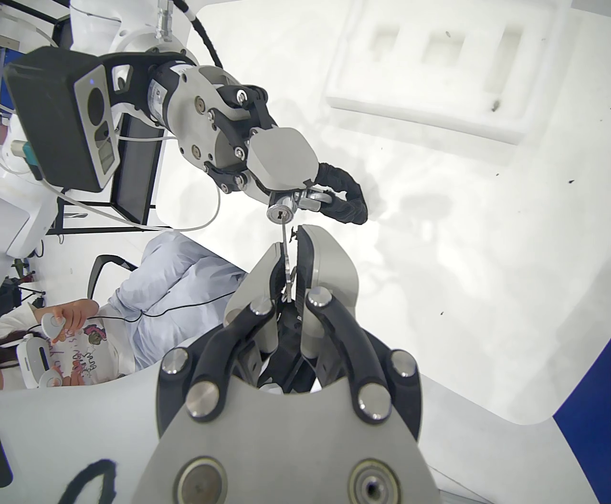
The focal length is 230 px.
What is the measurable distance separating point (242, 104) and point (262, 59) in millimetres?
459

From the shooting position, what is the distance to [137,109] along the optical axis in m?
0.190

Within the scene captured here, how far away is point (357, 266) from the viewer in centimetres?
42.8

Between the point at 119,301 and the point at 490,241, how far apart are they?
116.9cm

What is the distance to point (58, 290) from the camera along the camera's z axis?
8.350ft

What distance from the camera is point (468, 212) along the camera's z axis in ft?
1.119

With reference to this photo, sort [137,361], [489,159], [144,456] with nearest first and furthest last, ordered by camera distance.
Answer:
[144,456] → [489,159] → [137,361]

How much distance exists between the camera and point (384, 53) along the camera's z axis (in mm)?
346

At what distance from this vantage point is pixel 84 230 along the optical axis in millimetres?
867

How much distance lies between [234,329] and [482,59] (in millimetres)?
454

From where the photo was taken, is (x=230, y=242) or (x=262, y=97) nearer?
(x=262, y=97)

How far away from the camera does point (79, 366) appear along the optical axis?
2.192 ft

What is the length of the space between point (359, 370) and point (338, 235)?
38.7cm

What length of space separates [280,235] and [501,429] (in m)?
1.197

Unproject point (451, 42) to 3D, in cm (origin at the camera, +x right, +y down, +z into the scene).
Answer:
(22.4, -29.5, 30.3)

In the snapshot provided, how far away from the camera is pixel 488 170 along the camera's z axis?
0.324m

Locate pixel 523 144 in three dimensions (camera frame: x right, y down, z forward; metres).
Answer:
(0.324, -0.143, 0.300)

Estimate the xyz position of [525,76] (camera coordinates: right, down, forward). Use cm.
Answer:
(30.2, -22.3, 26.6)

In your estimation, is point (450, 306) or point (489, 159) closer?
point (489, 159)

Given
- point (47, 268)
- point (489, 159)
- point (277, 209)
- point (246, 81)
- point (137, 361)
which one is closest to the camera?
point (277, 209)

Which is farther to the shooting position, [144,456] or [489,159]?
[489,159]

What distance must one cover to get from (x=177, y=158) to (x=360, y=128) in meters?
0.503

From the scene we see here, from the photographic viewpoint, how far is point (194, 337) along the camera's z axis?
798 mm
